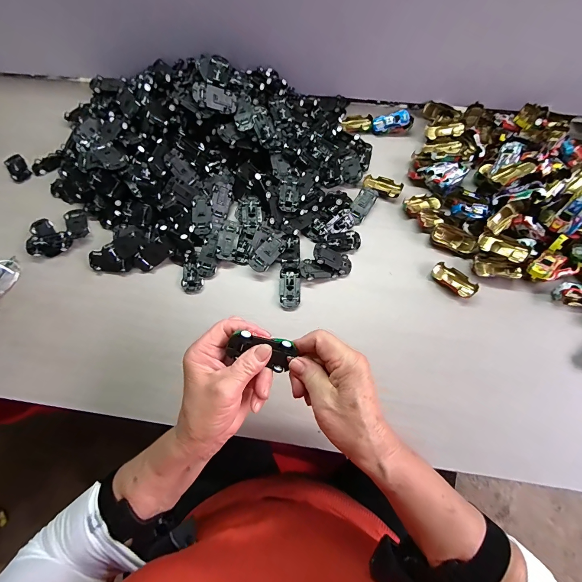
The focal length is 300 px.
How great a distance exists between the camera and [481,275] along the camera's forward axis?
16.93 inches

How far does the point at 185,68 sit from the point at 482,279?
1.995 ft

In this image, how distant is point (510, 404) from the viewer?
0.388 metres

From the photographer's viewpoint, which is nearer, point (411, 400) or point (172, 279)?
point (411, 400)

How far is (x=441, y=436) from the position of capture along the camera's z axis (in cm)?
37.0

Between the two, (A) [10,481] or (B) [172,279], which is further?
(A) [10,481]

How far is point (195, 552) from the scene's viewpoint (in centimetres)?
26.0

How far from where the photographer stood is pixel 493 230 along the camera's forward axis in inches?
18.05

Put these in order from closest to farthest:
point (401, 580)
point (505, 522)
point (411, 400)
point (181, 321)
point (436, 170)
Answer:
point (401, 580), point (411, 400), point (181, 321), point (436, 170), point (505, 522)

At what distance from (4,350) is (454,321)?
629 mm

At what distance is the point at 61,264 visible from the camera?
18.65 inches

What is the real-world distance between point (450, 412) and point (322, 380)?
0.219 m

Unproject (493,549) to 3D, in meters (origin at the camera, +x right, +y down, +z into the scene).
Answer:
(0.153, 0.197, 0.231)

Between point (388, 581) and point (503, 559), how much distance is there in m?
0.096

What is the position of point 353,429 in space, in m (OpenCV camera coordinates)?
(0.049, 0.110, 0.241)

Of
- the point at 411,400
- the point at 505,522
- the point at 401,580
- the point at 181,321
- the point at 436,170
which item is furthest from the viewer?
the point at 505,522

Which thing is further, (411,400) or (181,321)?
(181,321)

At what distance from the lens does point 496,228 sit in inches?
18.02

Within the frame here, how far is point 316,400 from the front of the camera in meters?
0.259

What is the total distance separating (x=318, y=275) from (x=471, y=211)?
0.244 metres

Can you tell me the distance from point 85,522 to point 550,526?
1.228 meters

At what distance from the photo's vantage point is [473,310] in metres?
0.425

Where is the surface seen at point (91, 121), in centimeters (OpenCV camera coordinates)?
(-32.1, -27.2, 49.0)
